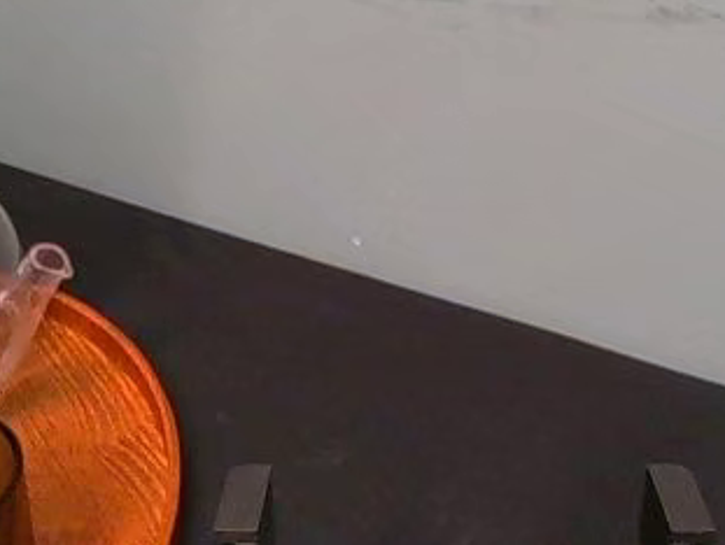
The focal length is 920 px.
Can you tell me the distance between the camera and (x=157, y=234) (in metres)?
0.542

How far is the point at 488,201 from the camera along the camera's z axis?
0.458 metres

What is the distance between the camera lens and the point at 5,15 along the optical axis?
0.553 meters

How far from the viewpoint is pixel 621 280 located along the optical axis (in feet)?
1.455

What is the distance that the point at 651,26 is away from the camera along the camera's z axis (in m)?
0.384

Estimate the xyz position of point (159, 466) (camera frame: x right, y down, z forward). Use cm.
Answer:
(-7.8, 7.5, 36.8)

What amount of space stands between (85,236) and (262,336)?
14.5 cm

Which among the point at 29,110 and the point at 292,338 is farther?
the point at 29,110

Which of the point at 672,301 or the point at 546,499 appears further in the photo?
the point at 672,301

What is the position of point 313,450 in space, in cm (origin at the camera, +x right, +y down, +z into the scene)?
(-2.0, 7.3, 38.5)

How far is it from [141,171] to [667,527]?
1.472 feet

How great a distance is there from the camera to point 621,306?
450mm

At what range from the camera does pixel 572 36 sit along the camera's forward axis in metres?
0.402

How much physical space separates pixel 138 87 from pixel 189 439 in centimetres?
23.2

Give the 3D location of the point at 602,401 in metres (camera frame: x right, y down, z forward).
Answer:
(0.111, 0.059, 0.421)

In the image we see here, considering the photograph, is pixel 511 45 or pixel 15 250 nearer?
pixel 15 250

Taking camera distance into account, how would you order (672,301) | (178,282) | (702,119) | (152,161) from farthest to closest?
1. (152,161)
2. (178,282)
3. (672,301)
4. (702,119)

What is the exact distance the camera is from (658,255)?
16.89 inches

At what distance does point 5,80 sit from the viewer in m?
0.577

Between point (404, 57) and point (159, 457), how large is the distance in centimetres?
21.7

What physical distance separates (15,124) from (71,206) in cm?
7.3

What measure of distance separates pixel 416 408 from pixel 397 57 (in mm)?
170

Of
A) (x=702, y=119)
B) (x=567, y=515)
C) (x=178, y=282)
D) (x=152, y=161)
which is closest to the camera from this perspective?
(x=567, y=515)
